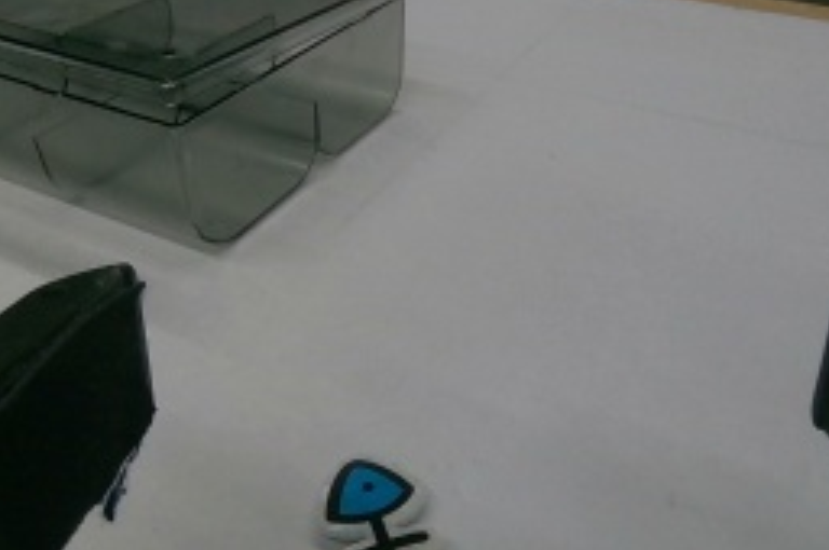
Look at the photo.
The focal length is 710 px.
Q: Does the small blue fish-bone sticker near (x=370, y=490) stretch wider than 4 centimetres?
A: No.
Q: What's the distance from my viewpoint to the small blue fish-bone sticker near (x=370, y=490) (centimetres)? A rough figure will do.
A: 14 centimetres.
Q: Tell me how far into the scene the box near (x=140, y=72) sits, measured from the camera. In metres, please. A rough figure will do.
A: 0.18 metres.
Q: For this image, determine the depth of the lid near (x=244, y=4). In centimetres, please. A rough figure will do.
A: 29 centimetres.
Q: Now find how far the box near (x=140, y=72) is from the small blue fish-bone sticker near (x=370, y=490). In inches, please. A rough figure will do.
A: 5 inches.
